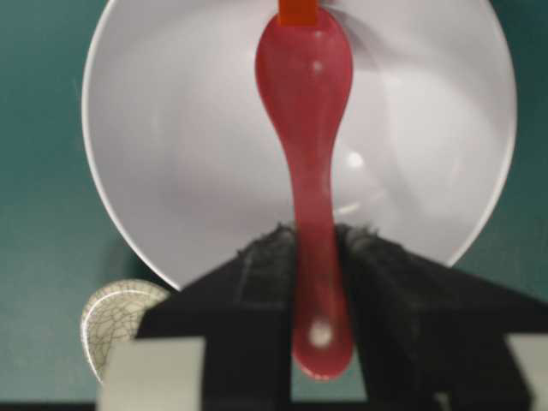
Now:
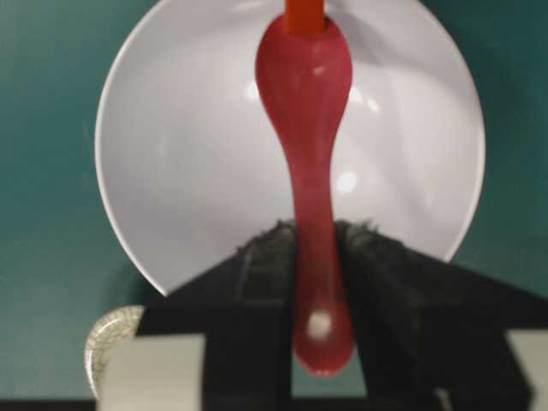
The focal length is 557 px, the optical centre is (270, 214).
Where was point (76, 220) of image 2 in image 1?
[66, 189]
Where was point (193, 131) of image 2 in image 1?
[190, 96]
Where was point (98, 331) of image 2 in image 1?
[94, 304]
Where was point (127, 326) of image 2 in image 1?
[124, 300]
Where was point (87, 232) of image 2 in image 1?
[79, 202]
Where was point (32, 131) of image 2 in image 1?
[16, 93]
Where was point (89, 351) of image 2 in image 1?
[85, 324]
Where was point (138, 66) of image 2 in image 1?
[127, 25]
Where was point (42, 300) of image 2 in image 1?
[34, 272]
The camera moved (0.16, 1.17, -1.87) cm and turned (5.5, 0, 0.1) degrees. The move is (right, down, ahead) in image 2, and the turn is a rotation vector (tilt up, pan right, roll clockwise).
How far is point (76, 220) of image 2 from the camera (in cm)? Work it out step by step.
Match in image 1: (66, 189)
Lens distortion: small
With the camera's turn undone = (66, 189) rotated by (-5.5, 0, -0.1) degrees = (66, 243)
Parallax in y = 243 - 220 = 23 px
Pixels from centre = 243 - 214 = 29 px
Depth = (focal length * move down - pixels from centre * move ahead) / parallax = (557 * 1.17 - 29 * (-1.87)) / 23 = (651.69 - (-54.23)) / 23 = 705.92 / 23 = 30.7 cm
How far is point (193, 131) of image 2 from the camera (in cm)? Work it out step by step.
Match in image 1: (190, 96)
Lens distortion: small
With the camera's turn undone = (190, 96) rotated by (-5.5, 0, -0.1) degrees = (191, 151)
Parallax in y = 151 - 131 = 20 px
Pixels from centre = 151 - 214 = -63 px
Depth = (focal length * move down - pixels from centre * move ahead) / parallax = (557 * 1.17 - (-63) * (-1.87)) / 20 = (651.69 - 117.81) / 20 = 533.88 / 20 = 26.7 cm
